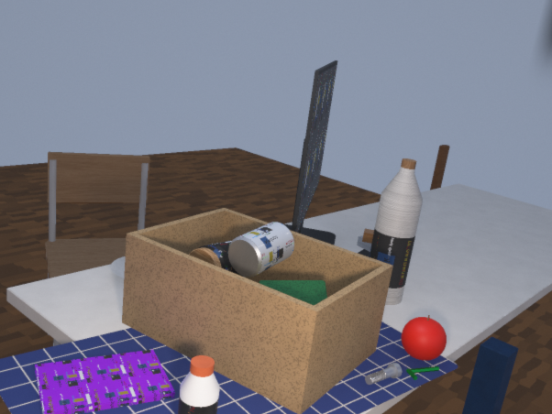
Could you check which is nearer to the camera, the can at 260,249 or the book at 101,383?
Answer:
the book
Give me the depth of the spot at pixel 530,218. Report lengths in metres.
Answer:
approx. 2.154 m
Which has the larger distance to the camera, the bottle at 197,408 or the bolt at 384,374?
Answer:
the bolt
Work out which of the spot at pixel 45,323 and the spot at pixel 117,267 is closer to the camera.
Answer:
the spot at pixel 45,323
